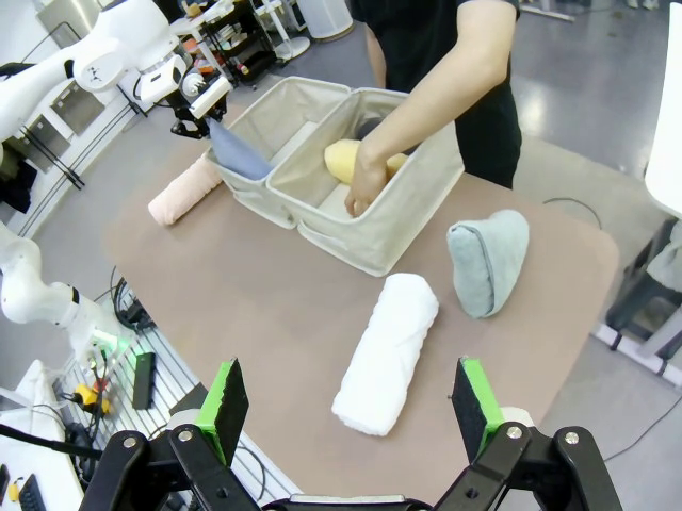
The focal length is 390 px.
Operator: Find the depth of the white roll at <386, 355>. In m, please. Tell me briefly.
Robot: I'd estimate 0.48 metres.
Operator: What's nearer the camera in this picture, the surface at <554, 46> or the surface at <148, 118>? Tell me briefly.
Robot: The surface at <554, 46>.
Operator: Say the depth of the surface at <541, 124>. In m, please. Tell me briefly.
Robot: That's 1.81 metres.
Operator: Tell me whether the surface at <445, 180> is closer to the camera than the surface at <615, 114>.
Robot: yes
